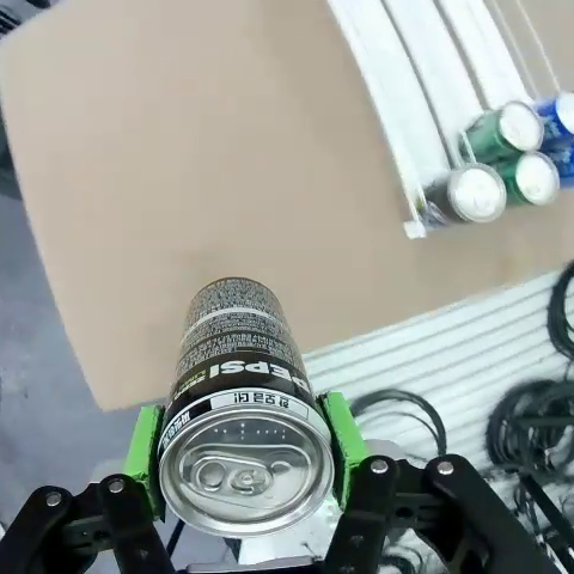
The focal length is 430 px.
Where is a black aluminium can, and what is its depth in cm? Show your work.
Location: (244, 445)
Opposite edges: (166, 410), (316, 403)
Size in pixels = √((316 - 166)² + (410 - 403)²) = 150 px
Real size ≈ 4.7 cm
Distance from the camera = focal length · real size / size in pixels = 430 · 4.7 / 150 = 13.5 cm
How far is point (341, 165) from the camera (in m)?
0.502
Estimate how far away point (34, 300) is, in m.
1.534
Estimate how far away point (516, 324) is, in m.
0.641
